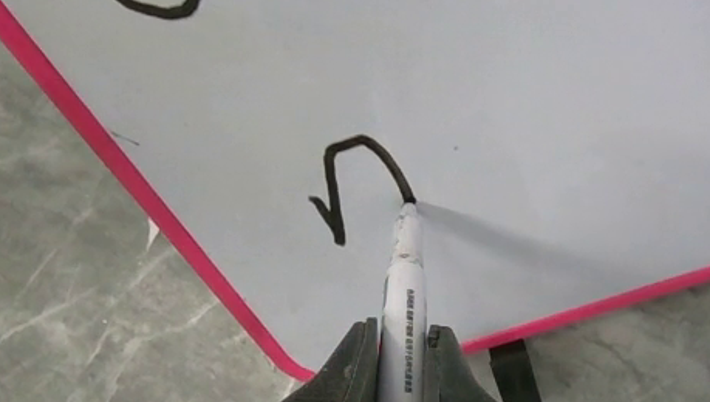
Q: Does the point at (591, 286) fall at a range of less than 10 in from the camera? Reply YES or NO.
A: YES
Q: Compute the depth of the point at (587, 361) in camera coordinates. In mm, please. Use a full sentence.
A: The z-distance from the camera to the point at (587, 361) is 239 mm.
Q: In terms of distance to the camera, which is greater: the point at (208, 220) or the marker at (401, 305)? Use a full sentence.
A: Depth comparison of the point at (208, 220) and the marker at (401, 305): the farther is the point at (208, 220).
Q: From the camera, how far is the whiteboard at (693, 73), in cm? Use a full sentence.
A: Along the camera's viewing axis, the whiteboard at (693, 73) is 16.8 cm out.
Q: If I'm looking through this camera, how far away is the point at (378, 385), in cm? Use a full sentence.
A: Measured from the camera, the point at (378, 385) is 12.3 cm away.
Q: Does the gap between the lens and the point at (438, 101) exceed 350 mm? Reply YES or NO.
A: NO
